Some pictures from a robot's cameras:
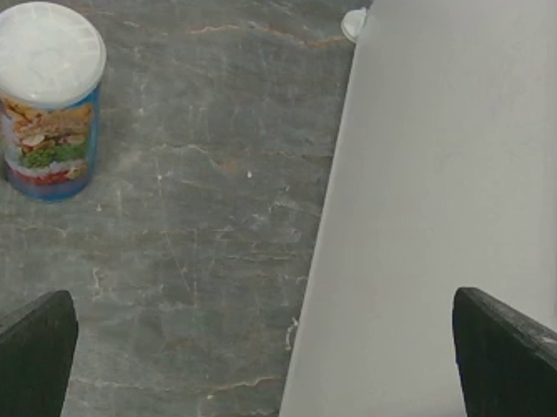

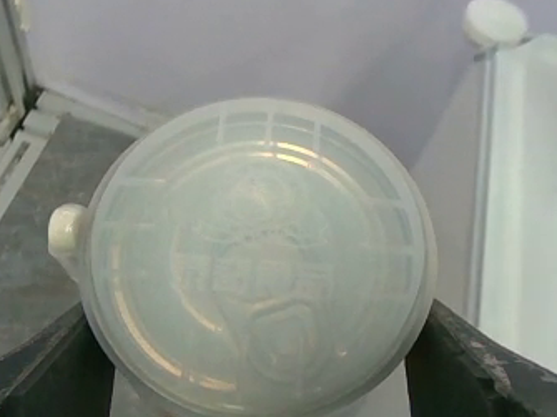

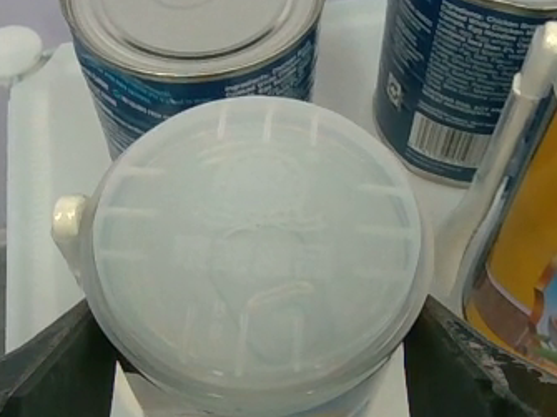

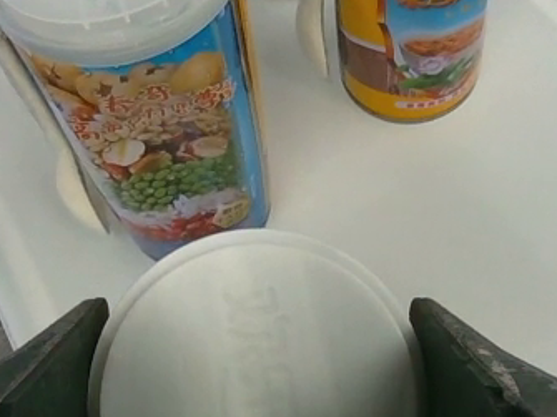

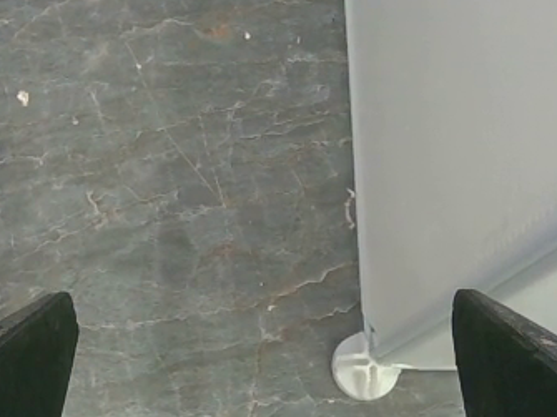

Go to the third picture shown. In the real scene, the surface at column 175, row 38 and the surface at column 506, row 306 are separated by 14.0 centimeters, point to point.
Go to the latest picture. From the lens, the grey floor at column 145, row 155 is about 38.3 centimeters away.
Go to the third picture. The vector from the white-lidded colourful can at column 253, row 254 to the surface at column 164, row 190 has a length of 2.2 centimeters.
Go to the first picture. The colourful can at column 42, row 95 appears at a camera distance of 35.2 centimeters.
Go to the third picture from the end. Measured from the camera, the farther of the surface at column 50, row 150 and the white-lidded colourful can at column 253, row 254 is the surface at column 50, row 150.
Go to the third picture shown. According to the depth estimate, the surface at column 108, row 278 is 11.6 centimeters from the camera.
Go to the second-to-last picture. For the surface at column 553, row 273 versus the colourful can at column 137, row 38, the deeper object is the surface at column 553, row 273.
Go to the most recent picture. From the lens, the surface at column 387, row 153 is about 33.0 centimeters away.
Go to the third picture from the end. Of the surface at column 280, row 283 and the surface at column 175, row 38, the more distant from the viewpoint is the surface at column 175, row 38.
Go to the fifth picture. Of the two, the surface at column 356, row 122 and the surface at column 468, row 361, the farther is the surface at column 356, row 122.
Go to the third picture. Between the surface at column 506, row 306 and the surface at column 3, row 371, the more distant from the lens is the surface at column 506, row 306.
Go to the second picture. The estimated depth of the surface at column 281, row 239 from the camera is 11.8 centimeters.
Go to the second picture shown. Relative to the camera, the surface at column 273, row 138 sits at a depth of 12.8 centimeters.
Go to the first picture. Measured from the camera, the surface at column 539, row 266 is 21.3 centimeters away.
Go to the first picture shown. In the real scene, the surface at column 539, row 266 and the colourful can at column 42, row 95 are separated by 26.8 centimeters, point to point.
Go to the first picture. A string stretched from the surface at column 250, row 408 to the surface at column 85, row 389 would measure 11.4 centimeters.
